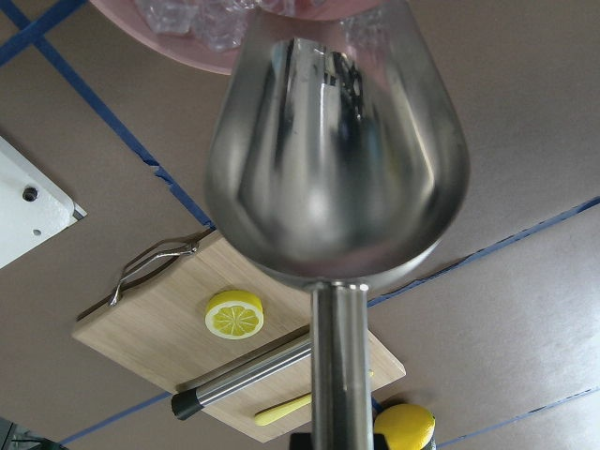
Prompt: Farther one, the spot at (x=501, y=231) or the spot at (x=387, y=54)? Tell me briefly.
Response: The more distant is the spot at (x=501, y=231).

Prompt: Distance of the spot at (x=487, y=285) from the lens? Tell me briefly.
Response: About 50.6 cm from the camera.

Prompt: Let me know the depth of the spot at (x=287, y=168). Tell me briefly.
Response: Depth: 11.2 cm.

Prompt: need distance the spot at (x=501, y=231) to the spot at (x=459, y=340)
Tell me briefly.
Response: Approximately 18.1 cm.

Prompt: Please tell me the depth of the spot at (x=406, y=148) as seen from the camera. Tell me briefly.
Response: About 11.5 cm from the camera.

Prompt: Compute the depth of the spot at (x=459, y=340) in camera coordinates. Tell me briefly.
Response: The depth is 56.4 cm.

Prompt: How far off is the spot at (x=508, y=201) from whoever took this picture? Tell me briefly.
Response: Estimated at 43.4 cm.

